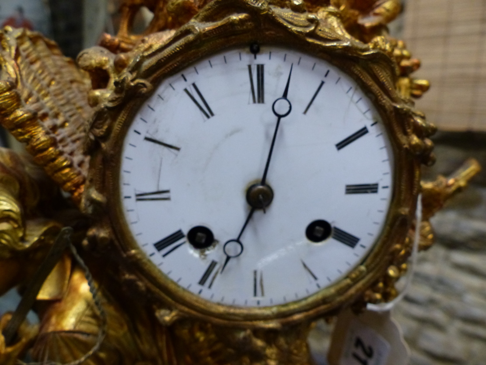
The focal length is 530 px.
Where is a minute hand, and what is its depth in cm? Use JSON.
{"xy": [279, 115], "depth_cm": 16.8}
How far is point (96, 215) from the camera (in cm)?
16.7
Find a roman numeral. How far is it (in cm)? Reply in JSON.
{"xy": [258, 84], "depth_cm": 16.6}
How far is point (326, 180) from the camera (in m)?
0.17
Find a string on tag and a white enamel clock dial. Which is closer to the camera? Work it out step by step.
String on tag: at (411, 267), depth ≈ 20.1 cm
White enamel clock dial: at (232, 157), depth ≈ 16.9 cm
Compare the depths: 16.9 < 20.1
Closer to the camera: white enamel clock dial
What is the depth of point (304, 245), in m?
0.18
